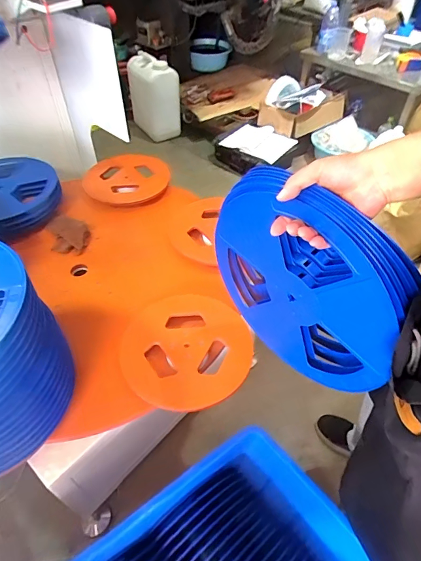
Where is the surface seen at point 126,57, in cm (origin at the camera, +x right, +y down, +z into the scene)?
(-55.3, -146.9, 249.8)

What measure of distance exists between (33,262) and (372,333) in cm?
86.3

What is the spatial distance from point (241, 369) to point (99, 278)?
46.6 cm

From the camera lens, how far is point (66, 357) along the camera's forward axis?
738mm

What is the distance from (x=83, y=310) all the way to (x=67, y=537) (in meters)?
0.651

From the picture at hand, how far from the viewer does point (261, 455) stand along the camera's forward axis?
842 mm

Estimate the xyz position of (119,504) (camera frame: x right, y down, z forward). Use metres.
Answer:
(-0.259, 0.641, 1.087)

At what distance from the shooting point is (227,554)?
0.719 m

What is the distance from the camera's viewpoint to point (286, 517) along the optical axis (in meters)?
0.851

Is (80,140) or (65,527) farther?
(80,140)

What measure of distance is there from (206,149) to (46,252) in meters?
1.567

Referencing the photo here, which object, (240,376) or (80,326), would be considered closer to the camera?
(240,376)

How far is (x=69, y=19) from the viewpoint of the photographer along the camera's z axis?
1026 mm

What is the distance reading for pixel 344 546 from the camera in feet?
2.443

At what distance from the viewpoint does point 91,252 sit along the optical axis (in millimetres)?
1044

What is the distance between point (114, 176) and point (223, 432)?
2.951 ft

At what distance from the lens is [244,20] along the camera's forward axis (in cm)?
235.0

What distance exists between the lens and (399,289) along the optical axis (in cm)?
42.2

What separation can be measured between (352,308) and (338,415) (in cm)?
89.9

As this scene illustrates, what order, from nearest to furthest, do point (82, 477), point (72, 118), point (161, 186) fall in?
point (82, 477)
point (161, 186)
point (72, 118)

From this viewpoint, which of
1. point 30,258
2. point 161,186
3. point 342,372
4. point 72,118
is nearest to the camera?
point 342,372

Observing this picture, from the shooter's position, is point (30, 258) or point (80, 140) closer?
point (30, 258)

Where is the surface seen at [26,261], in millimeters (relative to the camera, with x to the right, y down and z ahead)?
(-483, -51, 997)
